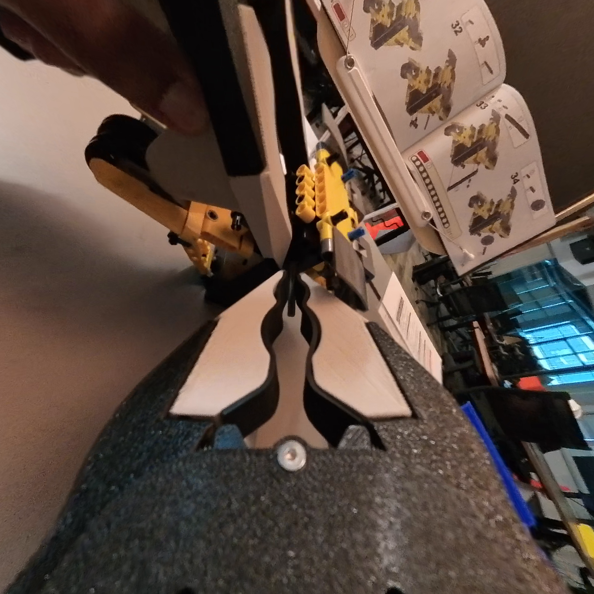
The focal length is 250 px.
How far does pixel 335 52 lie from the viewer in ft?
0.93

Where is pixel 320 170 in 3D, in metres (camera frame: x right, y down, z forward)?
(0.014, -0.074, 0.146)

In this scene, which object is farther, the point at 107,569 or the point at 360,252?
the point at 360,252

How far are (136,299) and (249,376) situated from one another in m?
0.12

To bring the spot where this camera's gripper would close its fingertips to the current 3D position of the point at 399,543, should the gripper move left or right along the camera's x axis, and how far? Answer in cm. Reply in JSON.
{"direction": "right", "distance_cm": 1.7}

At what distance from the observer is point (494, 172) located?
0.30 metres

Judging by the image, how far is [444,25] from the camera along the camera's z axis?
258mm

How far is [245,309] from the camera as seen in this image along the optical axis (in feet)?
0.33

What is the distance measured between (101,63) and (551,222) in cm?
45.4

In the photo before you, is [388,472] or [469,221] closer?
[388,472]

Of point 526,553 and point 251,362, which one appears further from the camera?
point 251,362

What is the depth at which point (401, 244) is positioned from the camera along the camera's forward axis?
203.5 centimetres

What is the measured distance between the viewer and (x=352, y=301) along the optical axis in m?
0.11

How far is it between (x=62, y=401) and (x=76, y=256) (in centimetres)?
7.8

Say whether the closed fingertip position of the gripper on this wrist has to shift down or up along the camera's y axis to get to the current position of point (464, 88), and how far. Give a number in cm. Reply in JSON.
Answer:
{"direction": "up", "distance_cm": 21.6}

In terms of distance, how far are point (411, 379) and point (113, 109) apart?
0.27 m

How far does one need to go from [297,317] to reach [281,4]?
8.85 inches

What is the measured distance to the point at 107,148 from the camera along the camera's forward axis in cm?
10.6

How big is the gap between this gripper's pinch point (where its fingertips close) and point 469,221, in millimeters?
291

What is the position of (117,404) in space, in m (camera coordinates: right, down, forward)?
(-0.096, 0.057, 0.133)

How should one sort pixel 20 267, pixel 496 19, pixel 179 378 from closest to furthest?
pixel 179 378 → pixel 20 267 → pixel 496 19

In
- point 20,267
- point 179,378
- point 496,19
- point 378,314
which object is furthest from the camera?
point 378,314

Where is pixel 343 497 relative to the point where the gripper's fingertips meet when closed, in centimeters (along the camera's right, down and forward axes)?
(0.9, 5.1, -10.7)

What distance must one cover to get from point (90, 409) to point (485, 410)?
2239mm

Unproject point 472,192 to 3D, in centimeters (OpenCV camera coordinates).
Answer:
(21.6, -12.9, 30.6)

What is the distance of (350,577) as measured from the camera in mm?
38

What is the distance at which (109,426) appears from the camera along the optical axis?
0.06 metres
